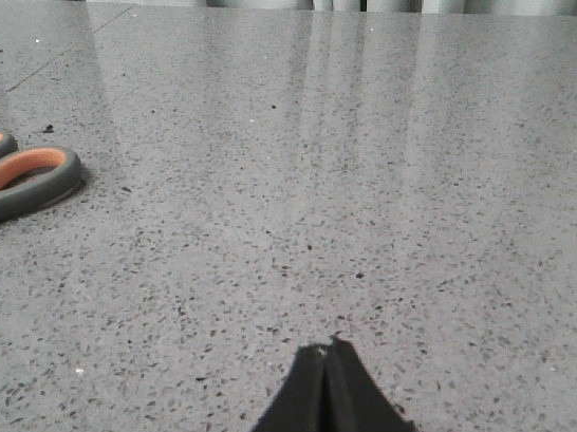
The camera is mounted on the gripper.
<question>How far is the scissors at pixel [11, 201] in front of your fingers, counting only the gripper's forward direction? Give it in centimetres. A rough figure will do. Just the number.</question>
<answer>13</answer>
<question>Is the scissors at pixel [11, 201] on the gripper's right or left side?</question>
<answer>left</answer>
